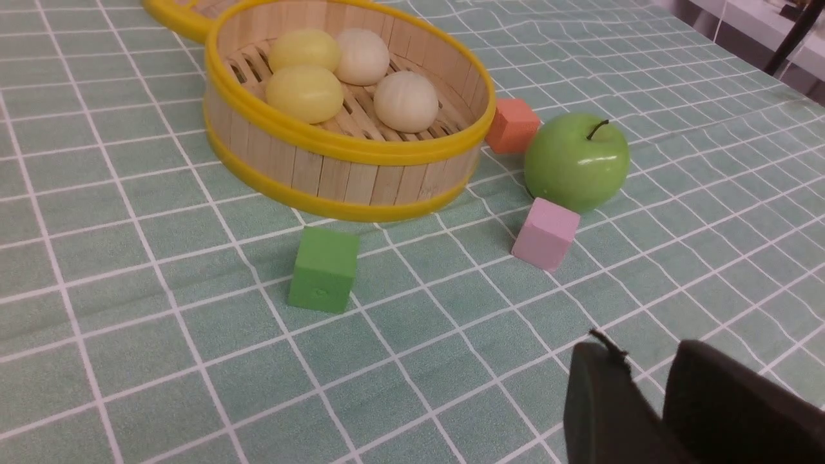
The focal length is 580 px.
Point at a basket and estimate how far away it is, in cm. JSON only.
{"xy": [353, 171], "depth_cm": 37.8}
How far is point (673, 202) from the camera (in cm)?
53.0
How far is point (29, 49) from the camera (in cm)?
45.5
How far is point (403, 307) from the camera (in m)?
0.36
